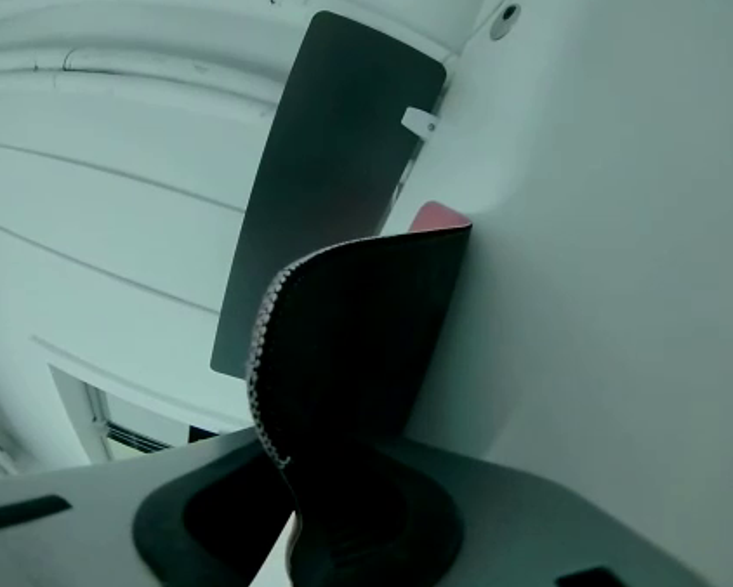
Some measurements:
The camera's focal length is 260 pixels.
I want to know how far the spot at x=146, y=204 is from the spot at x=184, y=108.
A: 8.6 cm
B: 42.6 cm
C: 25.0 cm
D: 14.7 cm
Answer: C
What is the distance between the camera and the spot at x=226, y=122?
A: 43.7 cm
B: 27.3 cm
Answer: A
How far back from the lens is the spot at x=158, y=304?
A: 105.8 cm
B: 33.3 cm
C: 18.7 cm
D: 59.3 cm
Answer: D
Tell me the distance between the camera and the spot at x=296, y=77.
A: 7.0 cm
B: 15.2 cm
C: 33.2 cm
Answer: C
distance camera the spot at x=184, y=108
A: 76.5 cm
B: 39.7 cm
Answer: B
Estimate the true distance between the spot at x=252, y=164 and the spot at x=158, y=304.
A: 28.6 cm
B: 48.2 cm
Answer: B
What distance separates the spot at x=70, y=183 from the camera?
A: 38.1 cm
B: 78.4 cm
C: 161.3 cm
D: 18.5 cm
Answer: A
